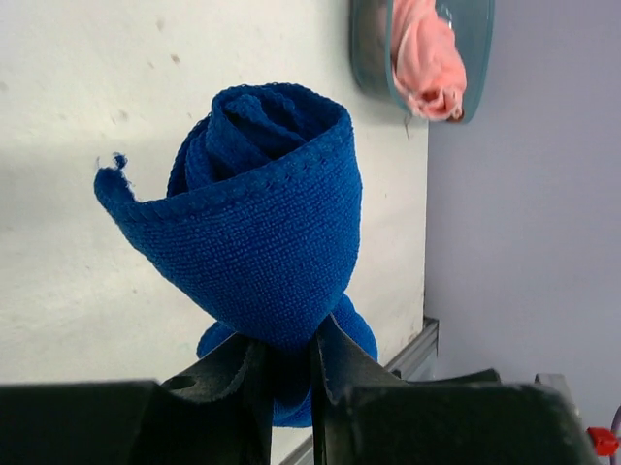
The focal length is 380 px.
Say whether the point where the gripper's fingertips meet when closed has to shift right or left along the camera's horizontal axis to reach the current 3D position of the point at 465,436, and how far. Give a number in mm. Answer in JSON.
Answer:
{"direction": "right", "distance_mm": 20}

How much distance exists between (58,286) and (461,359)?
836mm

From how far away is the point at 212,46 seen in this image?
347 mm

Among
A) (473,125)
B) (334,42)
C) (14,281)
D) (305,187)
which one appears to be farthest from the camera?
(473,125)

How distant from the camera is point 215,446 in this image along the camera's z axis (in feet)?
0.20

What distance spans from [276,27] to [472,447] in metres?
0.45

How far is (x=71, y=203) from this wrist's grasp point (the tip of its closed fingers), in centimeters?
21.8

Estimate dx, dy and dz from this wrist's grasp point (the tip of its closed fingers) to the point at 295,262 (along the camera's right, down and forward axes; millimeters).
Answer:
(3, -18, -55)

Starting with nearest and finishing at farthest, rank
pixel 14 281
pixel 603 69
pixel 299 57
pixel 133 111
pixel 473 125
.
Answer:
1. pixel 14 281
2. pixel 133 111
3. pixel 299 57
4. pixel 603 69
5. pixel 473 125

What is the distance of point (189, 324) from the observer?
0.36 m

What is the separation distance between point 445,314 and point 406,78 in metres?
0.56

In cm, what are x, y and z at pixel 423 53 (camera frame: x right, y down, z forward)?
(14.4, -24.6, 50.8)

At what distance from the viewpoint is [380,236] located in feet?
2.08

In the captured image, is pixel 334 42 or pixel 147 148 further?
pixel 334 42

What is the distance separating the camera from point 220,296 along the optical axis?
0.09 m

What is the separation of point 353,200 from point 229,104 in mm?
44

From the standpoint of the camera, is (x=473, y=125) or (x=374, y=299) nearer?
(x=374, y=299)

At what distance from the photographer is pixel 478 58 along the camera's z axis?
27.22 inches

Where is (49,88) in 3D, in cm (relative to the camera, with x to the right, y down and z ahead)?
(-18.3, -10.1, 25.6)

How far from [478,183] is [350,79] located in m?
0.38

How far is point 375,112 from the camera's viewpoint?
57.5cm

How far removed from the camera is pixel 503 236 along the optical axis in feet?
2.46

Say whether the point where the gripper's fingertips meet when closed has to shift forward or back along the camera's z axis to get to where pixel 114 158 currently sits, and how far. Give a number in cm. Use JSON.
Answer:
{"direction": "forward", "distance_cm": 14.2}

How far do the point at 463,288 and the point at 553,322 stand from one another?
0.586ft

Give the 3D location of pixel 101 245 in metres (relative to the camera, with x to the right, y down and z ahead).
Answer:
(-0.169, 0.008, 0.294)

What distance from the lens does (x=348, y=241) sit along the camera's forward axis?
103mm

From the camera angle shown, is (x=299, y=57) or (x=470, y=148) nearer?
(x=299, y=57)
